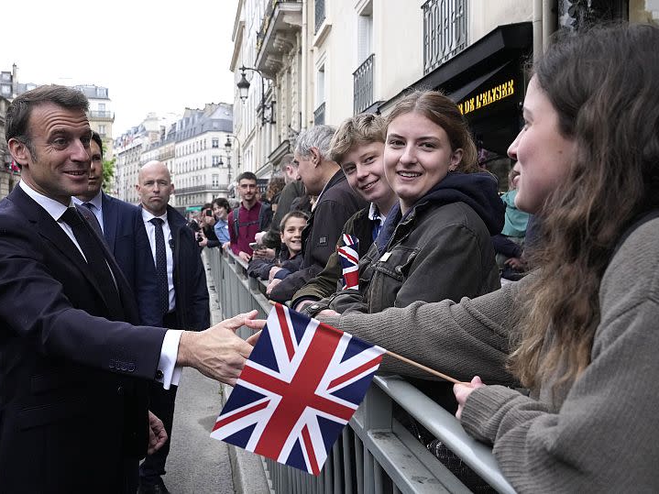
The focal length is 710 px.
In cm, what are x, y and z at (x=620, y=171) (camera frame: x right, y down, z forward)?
(49, -13, 118)

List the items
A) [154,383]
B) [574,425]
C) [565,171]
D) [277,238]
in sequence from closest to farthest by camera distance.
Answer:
1. [574,425]
2. [565,171]
3. [154,383]
4. [277,238]

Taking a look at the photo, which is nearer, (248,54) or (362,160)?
(362,160)

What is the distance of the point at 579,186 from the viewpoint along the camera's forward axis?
124 cm

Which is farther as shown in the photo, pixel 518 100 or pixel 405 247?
pixel 518 100

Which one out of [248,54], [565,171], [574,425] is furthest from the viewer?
[248,54]

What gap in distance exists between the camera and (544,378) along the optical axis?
130cm

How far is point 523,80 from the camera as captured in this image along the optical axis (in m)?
7.24

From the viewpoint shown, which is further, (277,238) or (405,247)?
(277,238)

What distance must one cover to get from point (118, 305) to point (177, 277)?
257cm

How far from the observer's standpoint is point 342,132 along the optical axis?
148 inches

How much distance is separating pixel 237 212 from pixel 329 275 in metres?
6.88

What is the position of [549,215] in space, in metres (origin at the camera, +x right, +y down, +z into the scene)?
(0.41, -0.06, 1.30)

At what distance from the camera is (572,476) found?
1.03m

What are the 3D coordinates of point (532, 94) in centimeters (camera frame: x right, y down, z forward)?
(40, -30, 139)

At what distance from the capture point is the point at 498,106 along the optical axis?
25.4 feet

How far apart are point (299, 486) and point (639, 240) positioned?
2.24 metres

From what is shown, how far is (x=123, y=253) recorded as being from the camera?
492 cm

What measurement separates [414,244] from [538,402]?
1096 mm

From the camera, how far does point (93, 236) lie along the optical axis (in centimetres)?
275

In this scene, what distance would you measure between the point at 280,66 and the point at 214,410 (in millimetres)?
21799

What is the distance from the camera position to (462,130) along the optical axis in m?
2.81

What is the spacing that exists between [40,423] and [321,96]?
17.6m
